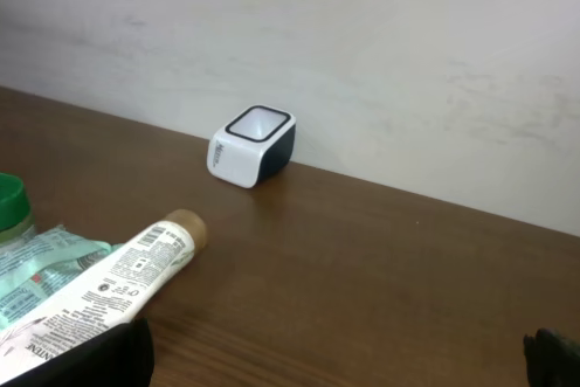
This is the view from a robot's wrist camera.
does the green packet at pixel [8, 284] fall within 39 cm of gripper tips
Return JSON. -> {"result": true}
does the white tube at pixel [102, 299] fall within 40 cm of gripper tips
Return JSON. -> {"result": true}
